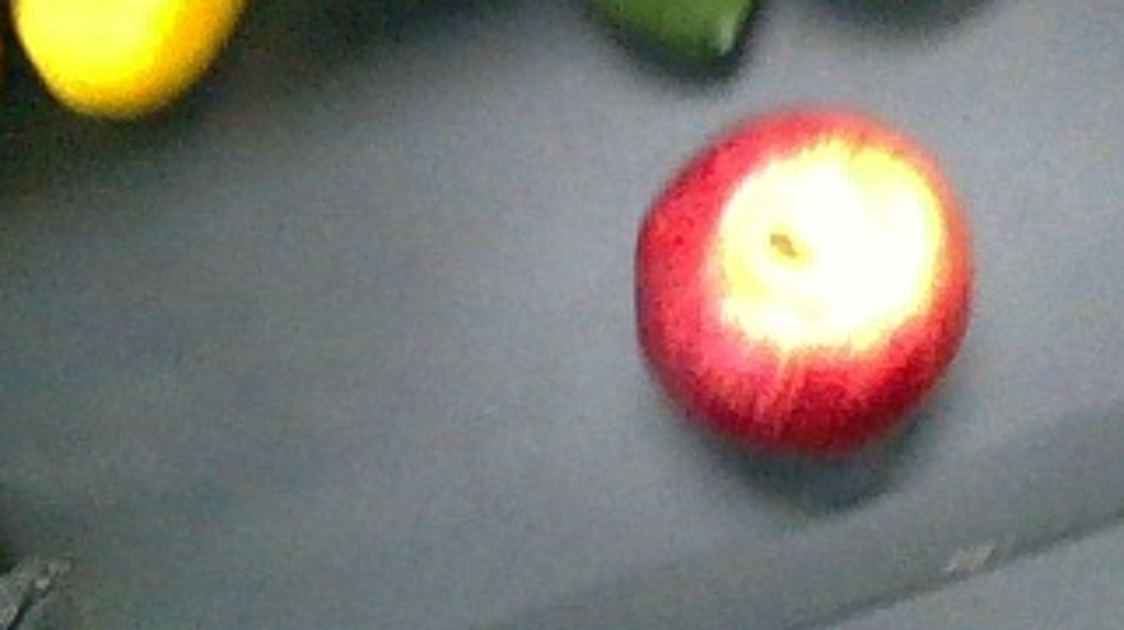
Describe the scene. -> A red apple with a bright glare on top sits on a plain grey surface. Part of a rounded yellow object shows at the top left, and the tip of a green object shows at the top edge. The image is blurry and grainy.
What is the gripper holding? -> No gripper can be clearly seen holding or touching anything.
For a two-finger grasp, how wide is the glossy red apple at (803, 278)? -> Approximately 79mm.
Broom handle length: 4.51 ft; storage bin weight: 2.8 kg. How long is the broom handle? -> 4.51 ft
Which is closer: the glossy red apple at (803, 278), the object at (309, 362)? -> The glossy red apple is nearer.
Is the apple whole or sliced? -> Whole
